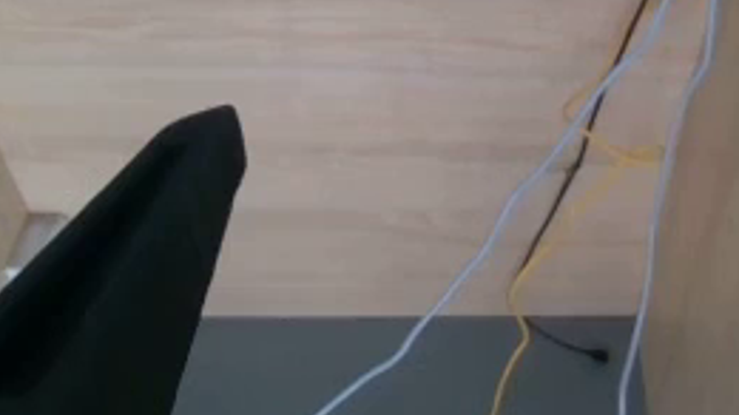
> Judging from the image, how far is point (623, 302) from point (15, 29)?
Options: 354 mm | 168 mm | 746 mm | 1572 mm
746 mm
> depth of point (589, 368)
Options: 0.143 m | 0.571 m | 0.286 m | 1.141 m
1.141 m
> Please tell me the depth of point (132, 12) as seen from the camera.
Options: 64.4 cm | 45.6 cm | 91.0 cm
91.0 cm
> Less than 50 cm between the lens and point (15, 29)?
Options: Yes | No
No
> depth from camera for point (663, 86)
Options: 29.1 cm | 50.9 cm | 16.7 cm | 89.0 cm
89.0 cm
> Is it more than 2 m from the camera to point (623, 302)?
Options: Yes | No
No
